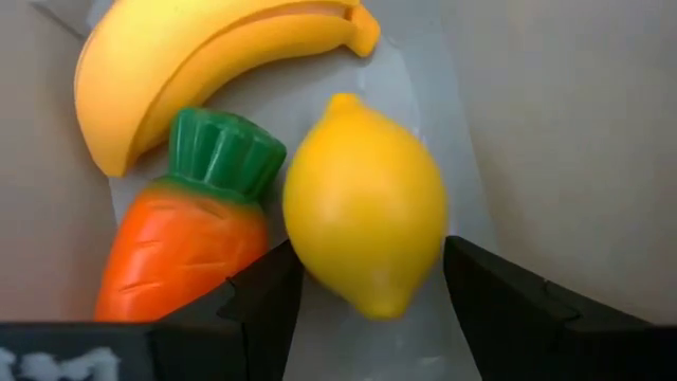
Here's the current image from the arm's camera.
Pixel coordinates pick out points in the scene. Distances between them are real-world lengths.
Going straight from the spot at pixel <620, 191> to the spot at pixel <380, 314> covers 0.10 meters.
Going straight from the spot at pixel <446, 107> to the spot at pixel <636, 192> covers 0.07 meters.
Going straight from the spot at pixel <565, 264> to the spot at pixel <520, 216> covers 0.02 meters.
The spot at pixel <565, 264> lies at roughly 0.11 meters from the camera.
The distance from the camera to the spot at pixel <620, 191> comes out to 0.12 meters.
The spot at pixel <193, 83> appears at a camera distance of 0.09 meters.
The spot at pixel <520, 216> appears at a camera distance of 0.11 meters.
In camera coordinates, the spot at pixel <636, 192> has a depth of 0.12 meters.
